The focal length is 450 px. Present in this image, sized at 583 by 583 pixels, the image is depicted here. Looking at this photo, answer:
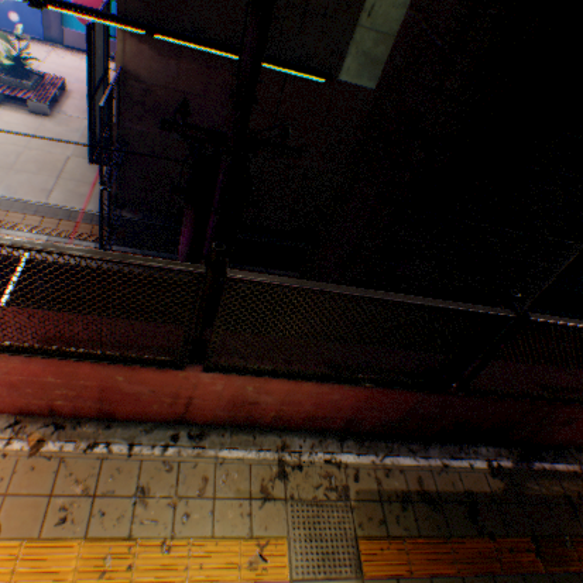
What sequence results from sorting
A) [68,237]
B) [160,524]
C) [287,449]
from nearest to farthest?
[160,524], [287,449], [68,237]

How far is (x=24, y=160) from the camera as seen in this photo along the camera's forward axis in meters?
16.0

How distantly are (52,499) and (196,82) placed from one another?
39.3 feet

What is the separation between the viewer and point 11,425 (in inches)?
165

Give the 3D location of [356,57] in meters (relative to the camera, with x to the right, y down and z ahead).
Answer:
(1.87, -6.77, 12.75)

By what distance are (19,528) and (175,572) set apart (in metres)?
1.30

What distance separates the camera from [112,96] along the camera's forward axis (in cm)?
1165

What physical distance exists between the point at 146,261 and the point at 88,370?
1.45m

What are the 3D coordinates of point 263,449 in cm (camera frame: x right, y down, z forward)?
(-29, 162, 473)

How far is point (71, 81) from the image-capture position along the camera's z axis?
20.7 meters

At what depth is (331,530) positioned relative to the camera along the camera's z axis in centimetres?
438

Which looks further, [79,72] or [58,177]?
[79,72]

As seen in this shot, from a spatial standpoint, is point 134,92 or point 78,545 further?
point 134,92

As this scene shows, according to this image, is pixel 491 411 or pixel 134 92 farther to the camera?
pixel 134 92

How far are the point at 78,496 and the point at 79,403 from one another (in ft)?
2.56

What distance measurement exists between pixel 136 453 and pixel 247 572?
1.45 meters

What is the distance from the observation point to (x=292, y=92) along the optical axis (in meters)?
13.4

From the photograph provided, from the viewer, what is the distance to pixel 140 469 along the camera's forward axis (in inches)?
168

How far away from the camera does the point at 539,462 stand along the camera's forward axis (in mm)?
5614

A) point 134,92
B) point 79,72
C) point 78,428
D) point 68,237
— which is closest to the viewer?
point 78,428

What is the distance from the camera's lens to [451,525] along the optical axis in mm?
4742

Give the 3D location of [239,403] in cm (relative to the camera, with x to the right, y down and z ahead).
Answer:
(-51, 107, 443)

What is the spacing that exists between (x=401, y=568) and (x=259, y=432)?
1830mm
